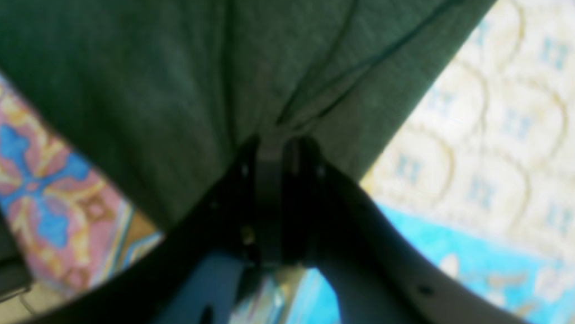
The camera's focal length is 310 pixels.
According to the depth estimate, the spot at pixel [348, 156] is 112 mm from the camera.
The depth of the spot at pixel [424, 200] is 117 mm.
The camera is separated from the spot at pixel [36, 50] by 130 mm.
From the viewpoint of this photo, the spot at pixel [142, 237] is 128 mm away.
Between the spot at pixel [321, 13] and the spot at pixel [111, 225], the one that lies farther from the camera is the spot at pixel [111, 225].
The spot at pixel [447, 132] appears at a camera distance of 115 mm.
